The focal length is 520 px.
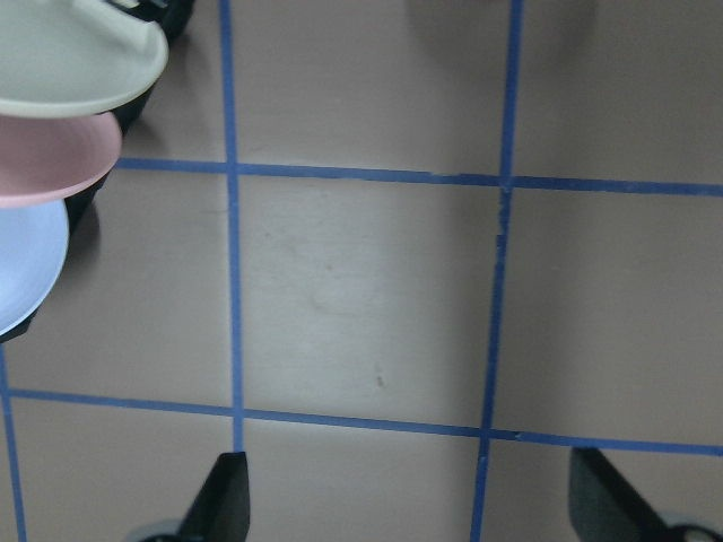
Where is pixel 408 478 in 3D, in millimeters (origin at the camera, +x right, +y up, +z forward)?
(43, -204, 520)

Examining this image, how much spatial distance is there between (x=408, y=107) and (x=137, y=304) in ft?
1.018

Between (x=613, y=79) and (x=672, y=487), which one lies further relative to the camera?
(x=672, y=487)

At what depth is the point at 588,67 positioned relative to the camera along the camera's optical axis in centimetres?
42.8

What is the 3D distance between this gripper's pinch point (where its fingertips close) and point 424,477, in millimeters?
389

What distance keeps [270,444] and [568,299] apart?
317 millimetres

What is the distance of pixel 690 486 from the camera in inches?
19.72

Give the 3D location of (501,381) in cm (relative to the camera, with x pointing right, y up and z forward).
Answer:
(12.8, -10.1, 49.1)

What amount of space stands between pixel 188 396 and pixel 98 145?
249 millimetres

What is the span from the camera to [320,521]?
537mm

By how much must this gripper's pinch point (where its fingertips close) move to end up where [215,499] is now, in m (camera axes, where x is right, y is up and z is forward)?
(-0.047, 0.006, -0.041)

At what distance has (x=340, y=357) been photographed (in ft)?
1.631

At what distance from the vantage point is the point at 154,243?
0.485 metres

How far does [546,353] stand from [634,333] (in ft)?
0.260

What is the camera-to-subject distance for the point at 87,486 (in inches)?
21.52

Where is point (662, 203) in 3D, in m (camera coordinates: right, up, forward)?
(0.254, 0.059, 0.446)

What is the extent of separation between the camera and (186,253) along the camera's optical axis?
0.485 metres

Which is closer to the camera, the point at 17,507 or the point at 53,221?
the point at 53,221

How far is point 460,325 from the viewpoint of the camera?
48.2cm

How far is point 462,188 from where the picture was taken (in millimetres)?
455

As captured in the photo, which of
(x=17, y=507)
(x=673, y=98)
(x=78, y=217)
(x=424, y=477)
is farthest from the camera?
(x=17, y=507)

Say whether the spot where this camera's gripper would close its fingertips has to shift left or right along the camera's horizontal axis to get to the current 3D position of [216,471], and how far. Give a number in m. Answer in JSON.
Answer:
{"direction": "left", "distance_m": 0.050}

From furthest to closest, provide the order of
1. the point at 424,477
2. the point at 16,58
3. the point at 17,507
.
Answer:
the point at 17,507, the point at 424,477, the point at 16,58

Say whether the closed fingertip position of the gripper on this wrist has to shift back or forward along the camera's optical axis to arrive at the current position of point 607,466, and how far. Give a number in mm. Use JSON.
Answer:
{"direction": "back", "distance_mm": 29}

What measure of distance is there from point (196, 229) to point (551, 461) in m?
0.402

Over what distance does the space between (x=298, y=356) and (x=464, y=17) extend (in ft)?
1.083

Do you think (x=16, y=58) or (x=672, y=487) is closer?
(x=16, y=58)
